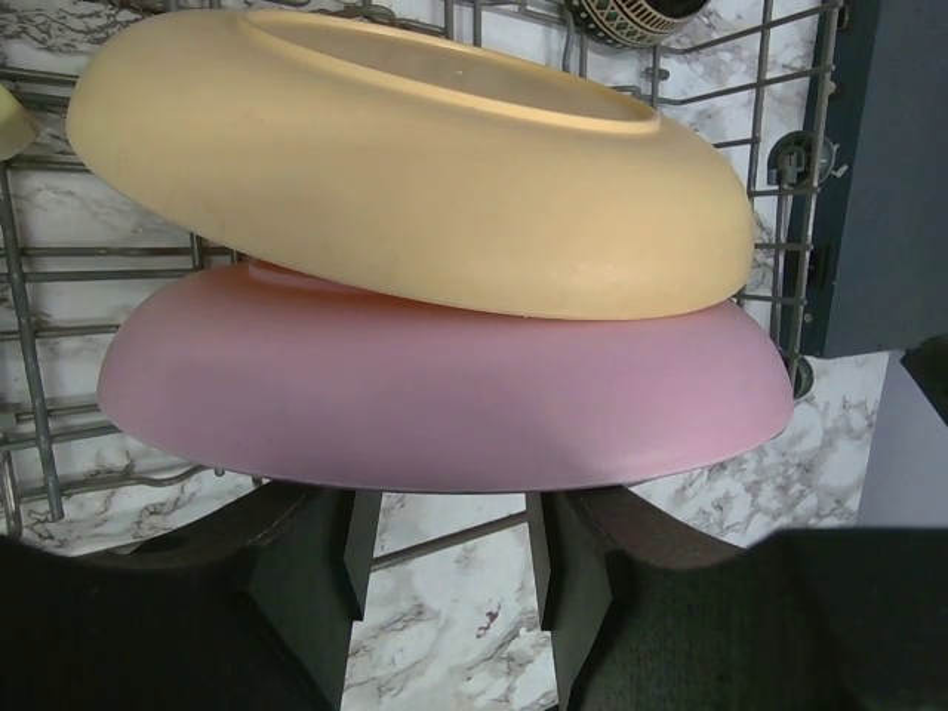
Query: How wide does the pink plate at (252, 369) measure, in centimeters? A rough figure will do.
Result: I'd estimate 3 cm.
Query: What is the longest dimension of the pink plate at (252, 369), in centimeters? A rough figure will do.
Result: I make the pink plate at (252, 369) about 14 cm.
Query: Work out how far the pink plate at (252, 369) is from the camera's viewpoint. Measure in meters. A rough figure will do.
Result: 0.10 m.
